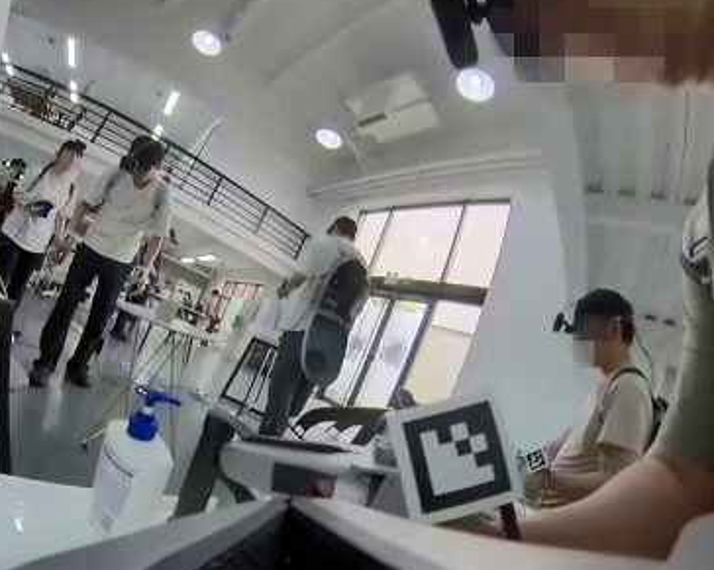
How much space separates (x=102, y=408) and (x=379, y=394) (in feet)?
12.822

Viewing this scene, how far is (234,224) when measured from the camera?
5.279 meters

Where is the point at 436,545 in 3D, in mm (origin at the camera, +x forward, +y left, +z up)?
(59, -25, -65)

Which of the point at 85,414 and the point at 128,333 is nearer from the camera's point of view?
the point at 85,414

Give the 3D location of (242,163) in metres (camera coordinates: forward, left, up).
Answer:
(5.465, 2.084, 2.438)

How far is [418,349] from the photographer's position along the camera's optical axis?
4478 mm

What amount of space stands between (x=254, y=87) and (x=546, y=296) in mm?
5797

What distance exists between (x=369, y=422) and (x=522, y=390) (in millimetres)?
2719

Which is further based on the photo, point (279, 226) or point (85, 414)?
point (279, 226)

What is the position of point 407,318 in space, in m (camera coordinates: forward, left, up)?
(4.866, -0.809, -0.519)

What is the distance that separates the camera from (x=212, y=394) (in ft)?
8.099

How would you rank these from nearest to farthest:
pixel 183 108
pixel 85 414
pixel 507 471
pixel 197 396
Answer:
pixel 507 471 < pixel 85 414 < pixel 197 396 < pixel 183 108

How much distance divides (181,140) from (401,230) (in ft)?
14.282

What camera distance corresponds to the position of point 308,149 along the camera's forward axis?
6.184 metres

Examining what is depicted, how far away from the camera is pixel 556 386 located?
303.5 centimetres

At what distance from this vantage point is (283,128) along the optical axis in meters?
5.732

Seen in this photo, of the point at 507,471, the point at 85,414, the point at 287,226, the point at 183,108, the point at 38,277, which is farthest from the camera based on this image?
the point at 287,226

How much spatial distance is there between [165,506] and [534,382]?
12.449ft

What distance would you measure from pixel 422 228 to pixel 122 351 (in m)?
4.937

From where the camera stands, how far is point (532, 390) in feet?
10.317

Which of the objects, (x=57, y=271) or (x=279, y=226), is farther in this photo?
(x=279, y=226)

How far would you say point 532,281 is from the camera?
3746mm

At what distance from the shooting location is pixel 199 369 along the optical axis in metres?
3.113
